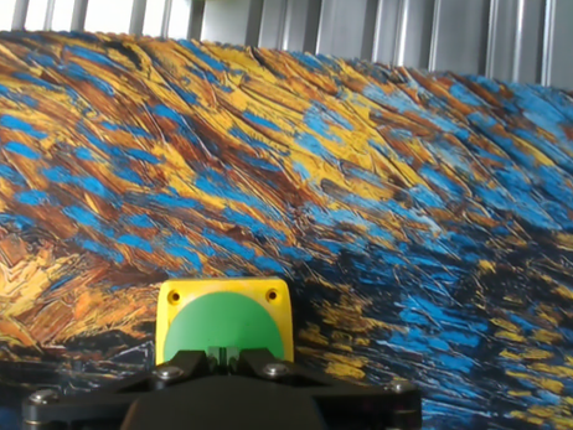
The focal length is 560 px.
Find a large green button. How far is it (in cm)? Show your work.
Pixel: (222, 320)
Endpoints: (170, 326), (275, 325)
Span in pixels = √((275 - 170)² + (326 - 325)²) = 105 px
Physical span ≈ 5.3 cm
Depth = focal length × physical span / span in pixels = 560 × 5.3 / 105 = 28.3 cm
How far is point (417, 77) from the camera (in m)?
0.382
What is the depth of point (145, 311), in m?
0.364
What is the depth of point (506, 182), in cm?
37.5
